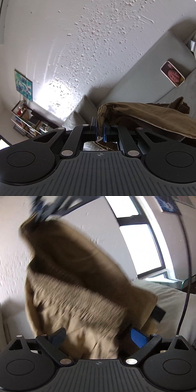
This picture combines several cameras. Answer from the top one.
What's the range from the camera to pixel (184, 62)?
About 18.5 inches
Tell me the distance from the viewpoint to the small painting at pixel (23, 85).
About 56.4 inches
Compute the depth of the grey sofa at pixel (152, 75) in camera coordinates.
About 25.2 inches
